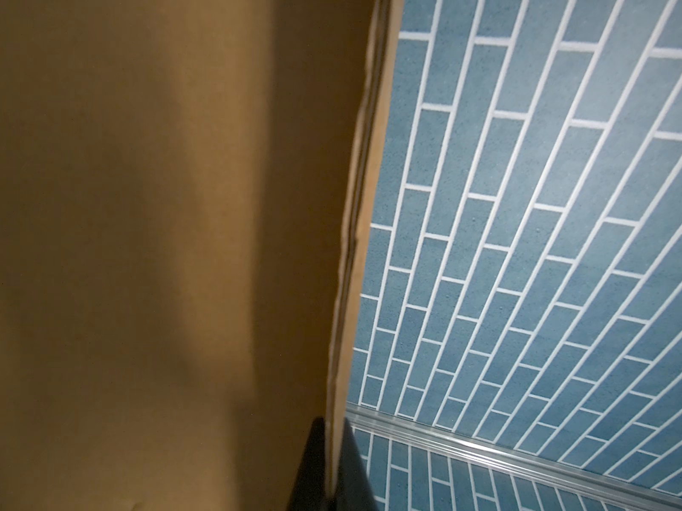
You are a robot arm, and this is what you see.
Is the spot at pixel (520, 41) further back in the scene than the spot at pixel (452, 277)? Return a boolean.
false
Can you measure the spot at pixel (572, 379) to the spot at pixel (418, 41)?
My estimate is 0.540 metres.
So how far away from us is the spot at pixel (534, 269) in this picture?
Around 0.427 metres.
